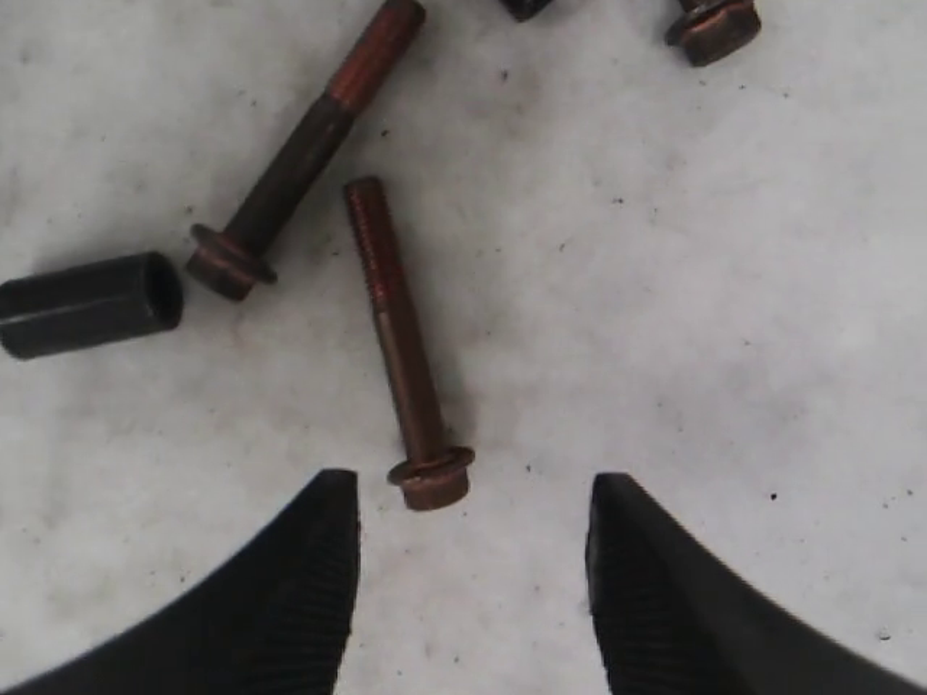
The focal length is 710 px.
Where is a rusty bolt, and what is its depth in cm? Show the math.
Location: (412, 348)
Edge pixels: (393, 228), (437, 508)
Size in the image = √((437 - 393)² + (508 - 228)²) = 283 px
Actual size ≈ 6.3 cm
Depth = focal length × actual size / size in the image = 710 × 6.3 / 283 = 15.8 cm
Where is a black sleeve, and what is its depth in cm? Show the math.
Location: (87, 301)
Edge pixels: (80, 266), (97, 345)
Size in the image = √((97 - 80)² + (345 - 266)²) = 81 px
Actual size ≈ 1.7 cm
Depth = focal length × actual size / size in the image = 710 × 1.7 / 81 = 14.9 cm
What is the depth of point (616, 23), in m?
0.158
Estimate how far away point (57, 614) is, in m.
0.177
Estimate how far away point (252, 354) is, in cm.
16.8
